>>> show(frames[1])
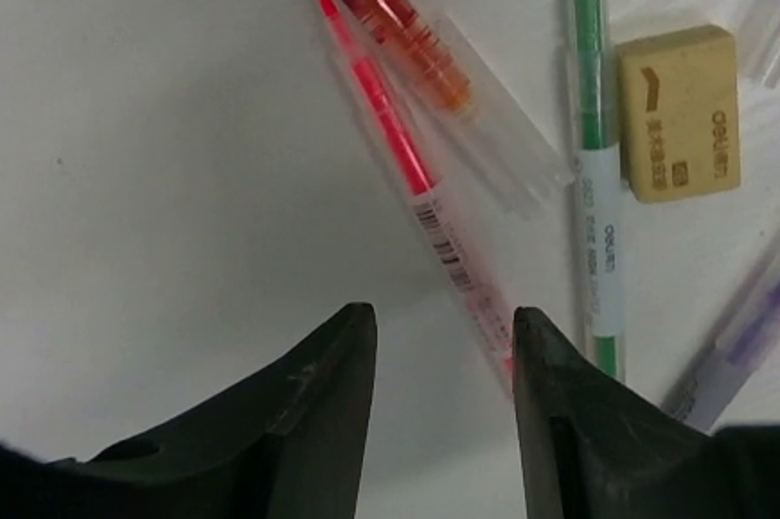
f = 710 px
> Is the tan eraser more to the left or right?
right
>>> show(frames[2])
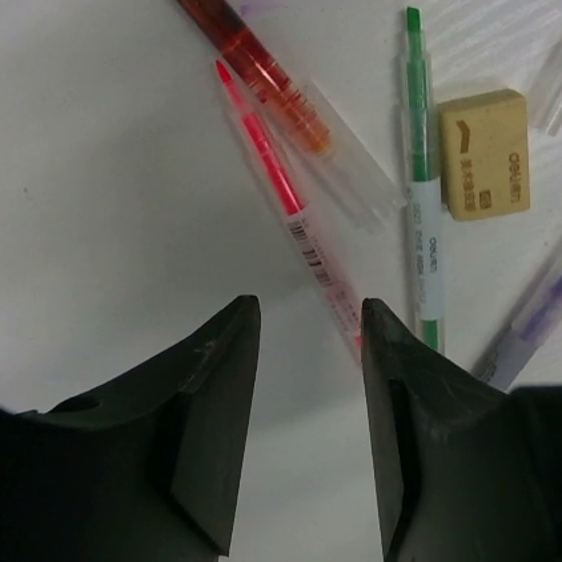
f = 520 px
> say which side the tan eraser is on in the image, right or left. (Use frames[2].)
right
